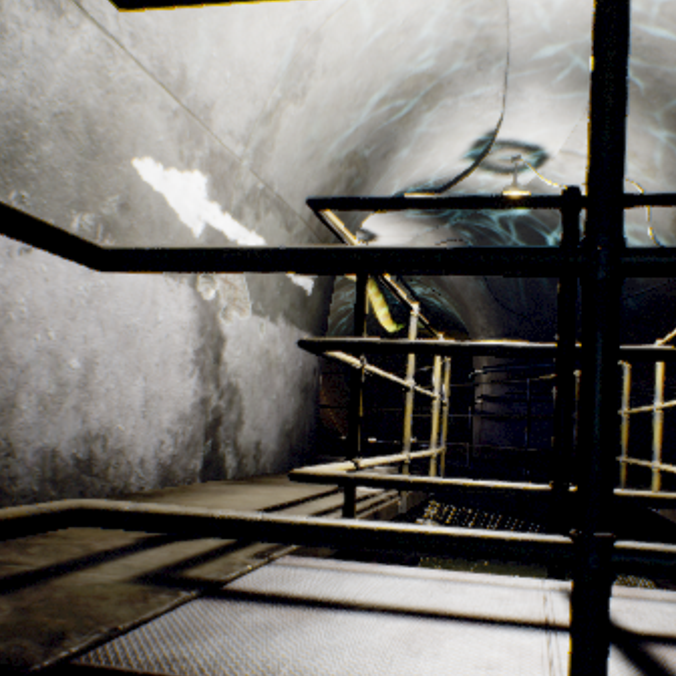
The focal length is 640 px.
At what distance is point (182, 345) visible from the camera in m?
4.22

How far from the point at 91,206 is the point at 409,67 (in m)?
3.38

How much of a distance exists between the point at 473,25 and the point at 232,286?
2.97m

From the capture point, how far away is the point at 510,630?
4.56ft

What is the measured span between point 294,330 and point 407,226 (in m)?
5.08

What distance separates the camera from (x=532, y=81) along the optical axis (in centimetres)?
607

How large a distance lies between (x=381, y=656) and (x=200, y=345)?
341 centimetres

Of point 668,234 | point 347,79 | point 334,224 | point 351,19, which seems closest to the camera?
point 334,224

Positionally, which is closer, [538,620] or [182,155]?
[538,620]

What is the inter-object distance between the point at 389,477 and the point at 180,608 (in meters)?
0.82

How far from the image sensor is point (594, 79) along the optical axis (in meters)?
1.03

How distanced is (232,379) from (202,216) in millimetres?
1209

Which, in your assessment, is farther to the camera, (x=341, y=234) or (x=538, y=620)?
(x=341, y=234)

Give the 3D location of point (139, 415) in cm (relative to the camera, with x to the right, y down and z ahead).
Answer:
(-111, 46, 381)

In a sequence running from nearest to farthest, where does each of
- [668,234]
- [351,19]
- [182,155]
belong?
[182,155] < [351,19] < [668,234]

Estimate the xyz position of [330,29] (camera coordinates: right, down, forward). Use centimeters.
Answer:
(-2, -216, 479)

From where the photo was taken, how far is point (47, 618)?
1.38 metres

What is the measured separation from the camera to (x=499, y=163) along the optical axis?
7915mm

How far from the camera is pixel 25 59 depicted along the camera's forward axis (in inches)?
116

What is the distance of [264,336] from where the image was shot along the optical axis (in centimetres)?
542

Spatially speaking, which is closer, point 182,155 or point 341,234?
point 341,234

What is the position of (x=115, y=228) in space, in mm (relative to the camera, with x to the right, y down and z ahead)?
(-1130, -553, 3575)

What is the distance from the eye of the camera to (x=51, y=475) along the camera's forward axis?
3.15 m
